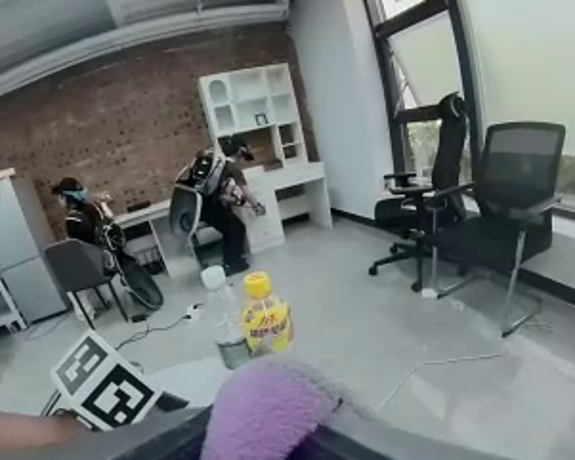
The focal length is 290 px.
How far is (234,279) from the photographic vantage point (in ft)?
8.37

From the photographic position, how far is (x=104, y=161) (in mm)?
2877

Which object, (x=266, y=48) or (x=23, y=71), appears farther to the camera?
(x=266, y=48)

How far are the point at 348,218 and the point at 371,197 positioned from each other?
0.55m

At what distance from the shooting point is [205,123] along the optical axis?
10.559 ft

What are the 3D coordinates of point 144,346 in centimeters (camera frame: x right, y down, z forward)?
(-100.3, 81.1, 175.9)

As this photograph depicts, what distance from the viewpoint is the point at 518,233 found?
1335 millimetres

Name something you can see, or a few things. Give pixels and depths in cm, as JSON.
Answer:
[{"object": "brick wall", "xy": [136, 102], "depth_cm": 288.8}]

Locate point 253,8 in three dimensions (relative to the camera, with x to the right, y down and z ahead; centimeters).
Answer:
(-30.8, -241.5, 276.8)

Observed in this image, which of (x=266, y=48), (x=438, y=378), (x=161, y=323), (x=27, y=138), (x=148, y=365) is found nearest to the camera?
(x=438, y=378)

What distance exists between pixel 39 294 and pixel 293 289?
265.0 centimetres

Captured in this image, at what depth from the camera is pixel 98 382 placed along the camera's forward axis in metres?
0.21

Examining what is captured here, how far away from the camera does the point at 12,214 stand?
209.3 centimetres

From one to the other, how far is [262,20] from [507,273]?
3.50 metres

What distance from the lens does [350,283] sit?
209.7cm

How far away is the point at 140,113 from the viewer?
2930 millimetres

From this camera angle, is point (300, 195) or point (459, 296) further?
point (300, 195)

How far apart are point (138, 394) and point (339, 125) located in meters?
3.29
